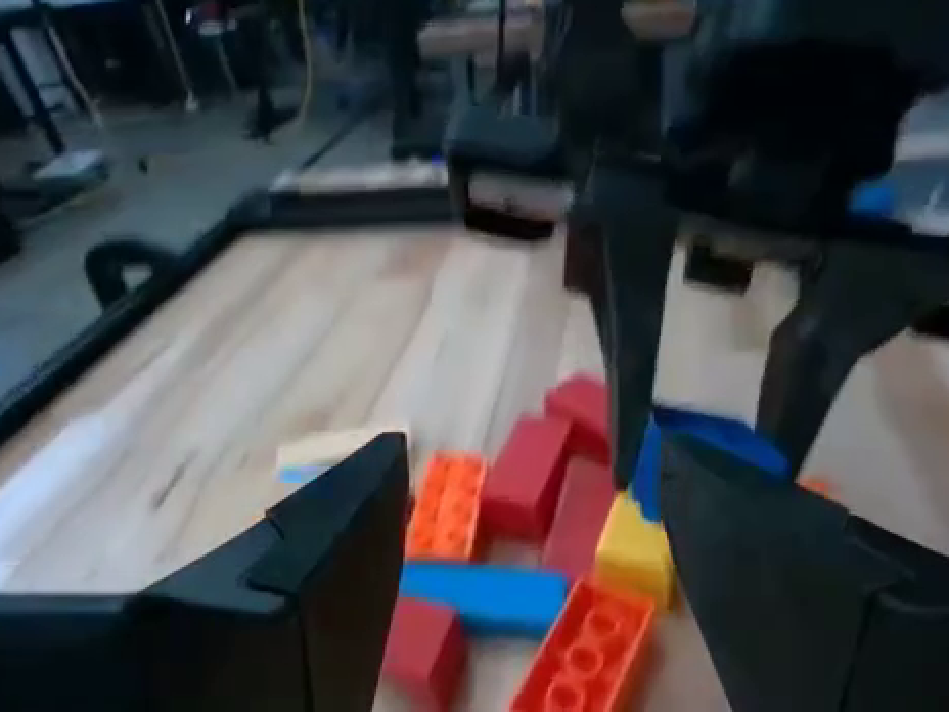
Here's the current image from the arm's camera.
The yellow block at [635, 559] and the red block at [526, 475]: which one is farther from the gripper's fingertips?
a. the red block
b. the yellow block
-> a
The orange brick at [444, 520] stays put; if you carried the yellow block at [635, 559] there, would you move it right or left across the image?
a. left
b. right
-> a
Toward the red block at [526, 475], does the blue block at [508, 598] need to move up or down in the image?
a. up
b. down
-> a
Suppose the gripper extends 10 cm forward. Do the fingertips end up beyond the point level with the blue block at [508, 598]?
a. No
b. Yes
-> a
